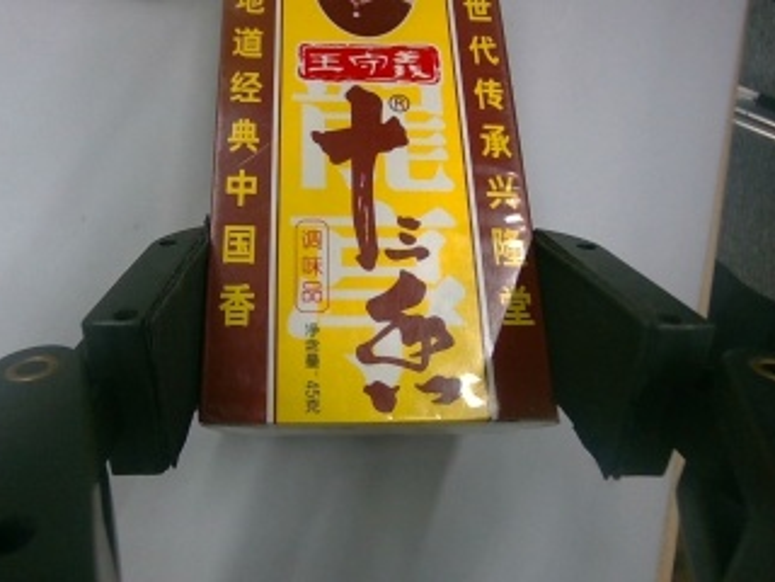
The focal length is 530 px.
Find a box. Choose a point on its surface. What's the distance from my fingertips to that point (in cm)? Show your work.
Where the fingertips would meet: at (359, 268), depth ≈ 10.8 cm
Box: at (374, 321), depth ≈ 8.2 cm
Ahead = object depth - fingertip depth = 8.2 - 10.8 = -2.6 cm
Right of the fingertips ≈ 0.1 cm
Down from the fingertips ≈ 0.9 cm
Straight-line distance = sqrt(ahead^2 + right^2 + down^2) = sqrt((-2.6)^2 + 0.1^2 + 0.9^2) = 2.8 cm
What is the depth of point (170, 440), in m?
0.071
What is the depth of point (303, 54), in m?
0.099
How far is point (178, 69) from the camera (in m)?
0.152
